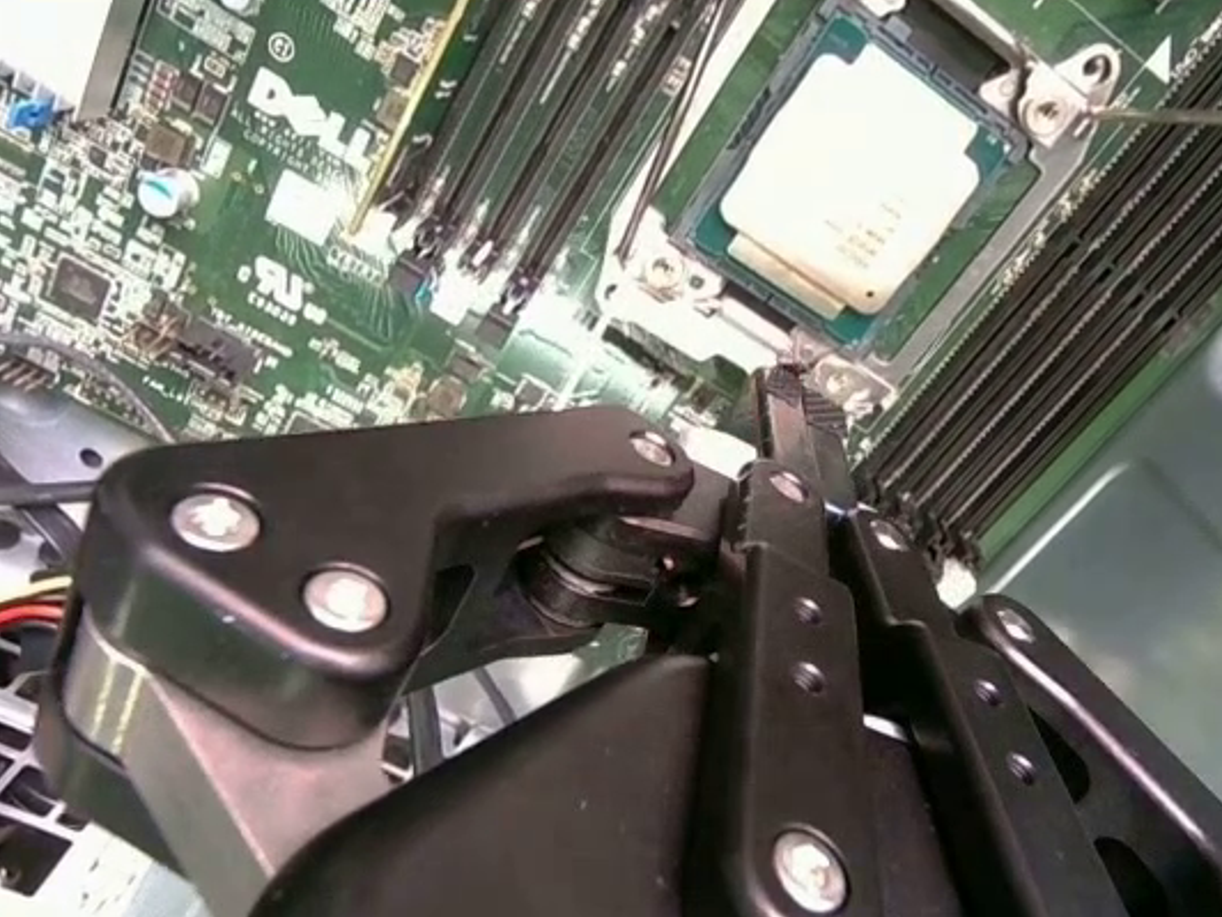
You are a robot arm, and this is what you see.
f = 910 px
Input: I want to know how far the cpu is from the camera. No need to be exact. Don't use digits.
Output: One hundred eighty-four millimetres
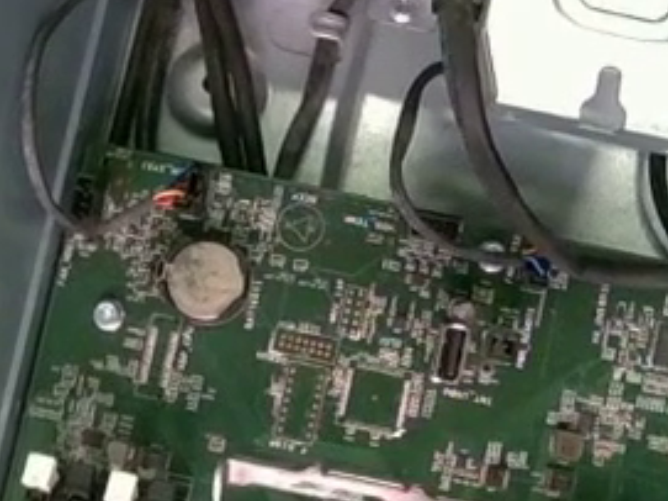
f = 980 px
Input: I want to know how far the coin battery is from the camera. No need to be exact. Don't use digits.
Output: Two hundred fifty millimetres
